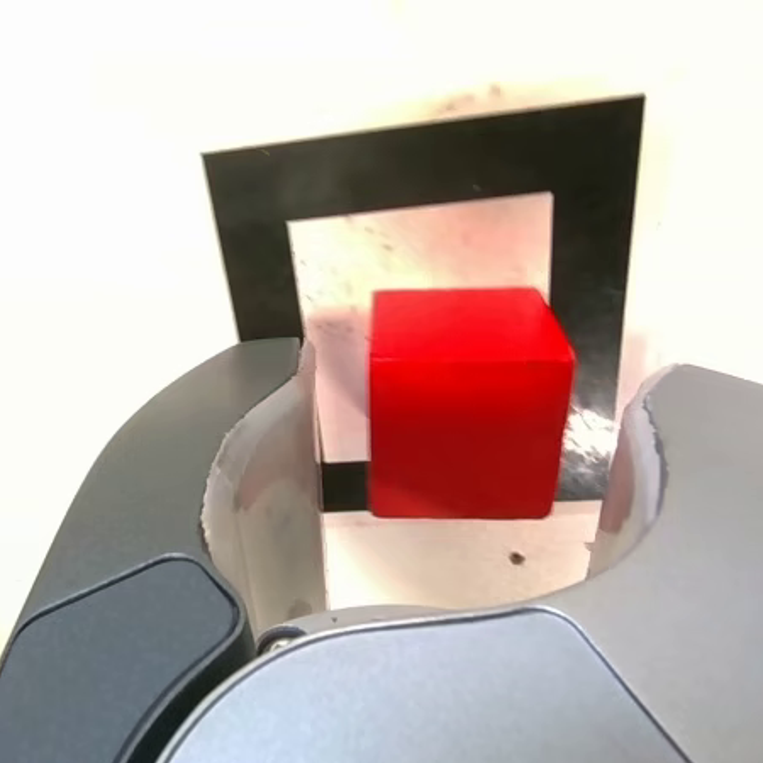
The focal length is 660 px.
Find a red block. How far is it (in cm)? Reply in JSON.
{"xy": [470, 365], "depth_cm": 12.1}
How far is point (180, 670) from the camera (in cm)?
6.3
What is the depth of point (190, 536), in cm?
7.7
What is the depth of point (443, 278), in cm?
15.5
